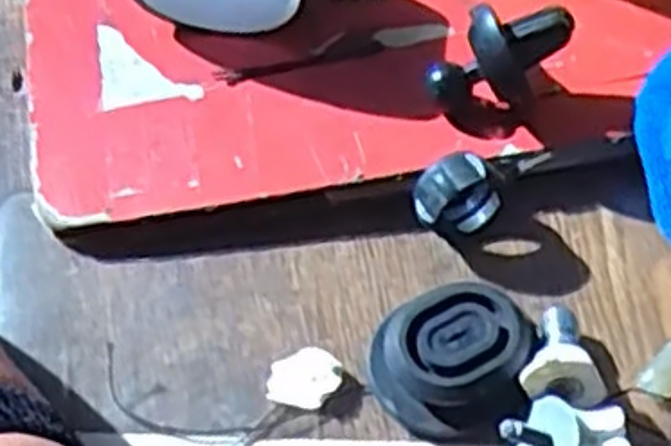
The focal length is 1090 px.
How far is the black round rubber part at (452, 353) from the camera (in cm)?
32.4
